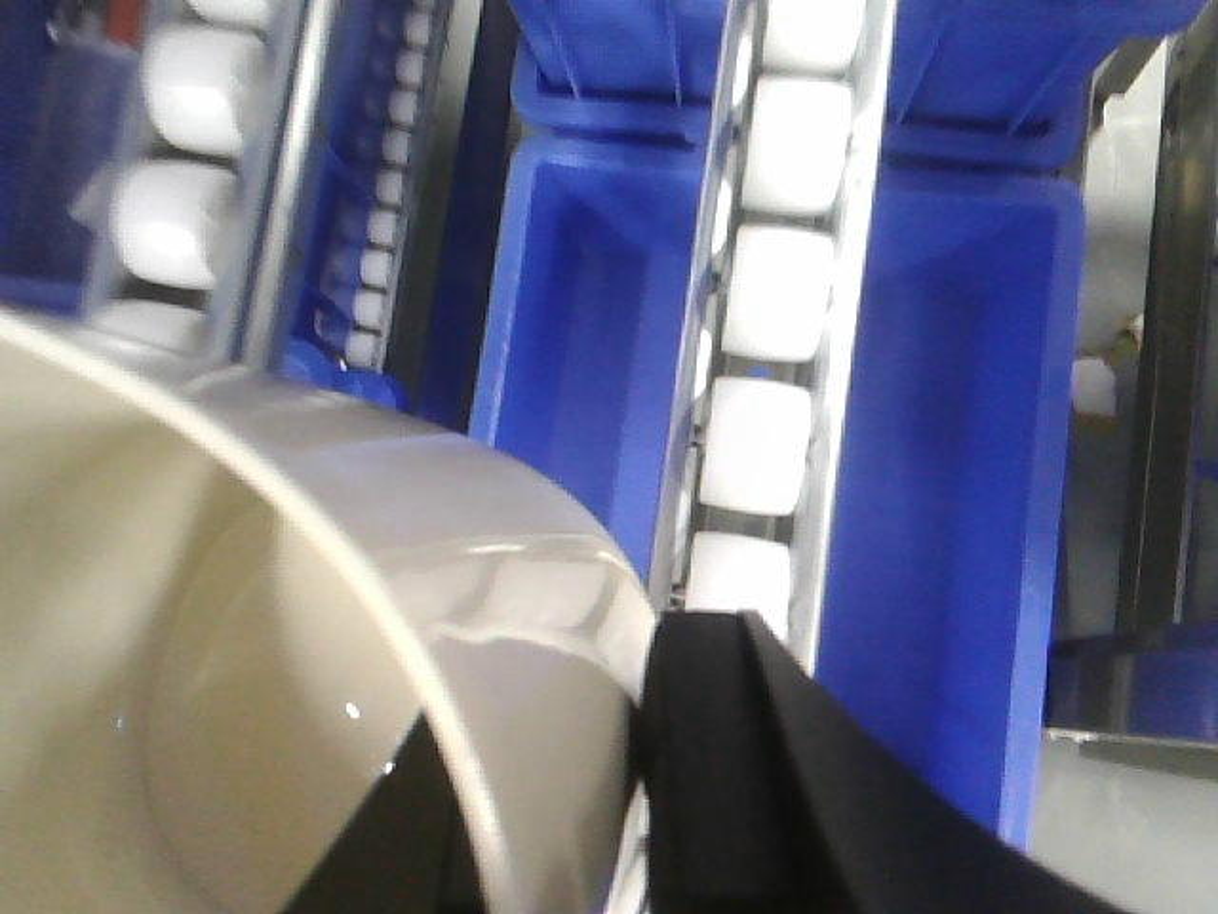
Query: the white block at (758, 429), width
Measure in millimetres.
Result: 24
Query: Give me the range from the camera to the white block at (758, 429). Measure in millimetres.
Result: 226
